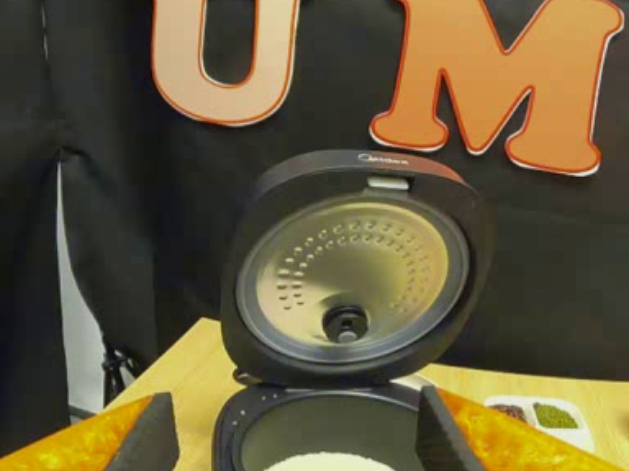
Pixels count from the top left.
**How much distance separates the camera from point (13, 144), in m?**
0.841 meters.

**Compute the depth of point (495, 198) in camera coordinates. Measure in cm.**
76.6 centimeters.

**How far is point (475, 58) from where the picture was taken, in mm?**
703 millimeters.

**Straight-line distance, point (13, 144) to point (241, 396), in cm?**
70.3 centimeters.

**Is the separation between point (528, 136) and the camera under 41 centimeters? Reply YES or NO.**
NO.

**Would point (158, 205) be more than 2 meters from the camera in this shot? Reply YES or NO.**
NO.

